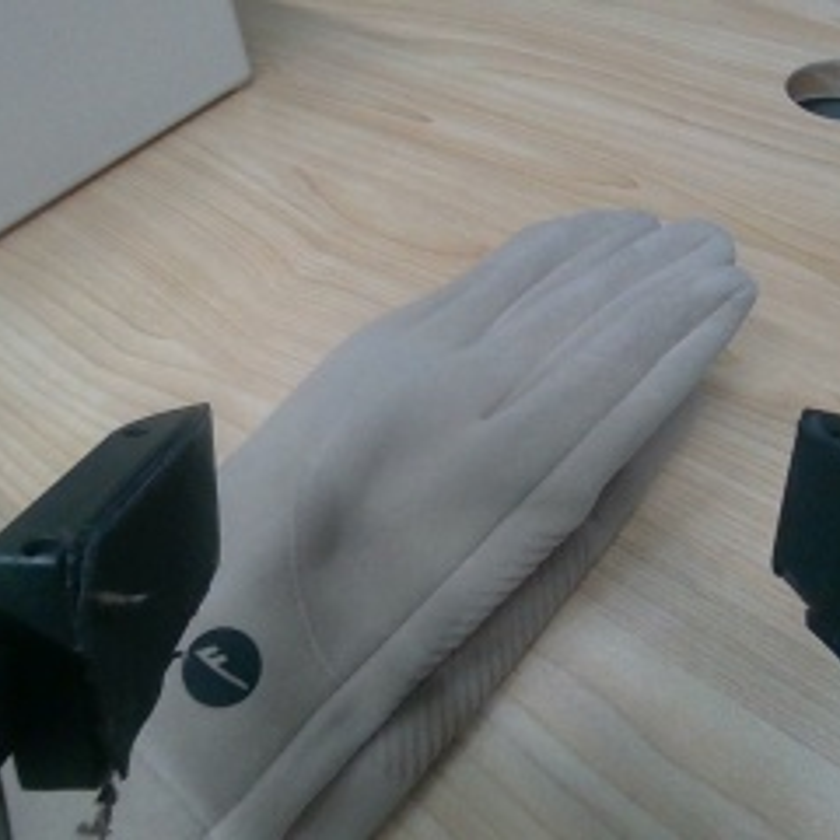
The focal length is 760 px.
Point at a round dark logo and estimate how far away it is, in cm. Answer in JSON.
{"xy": [218, 663], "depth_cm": 14.7}
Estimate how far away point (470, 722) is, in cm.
17.0
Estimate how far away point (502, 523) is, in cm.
16.6
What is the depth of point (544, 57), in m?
0.354
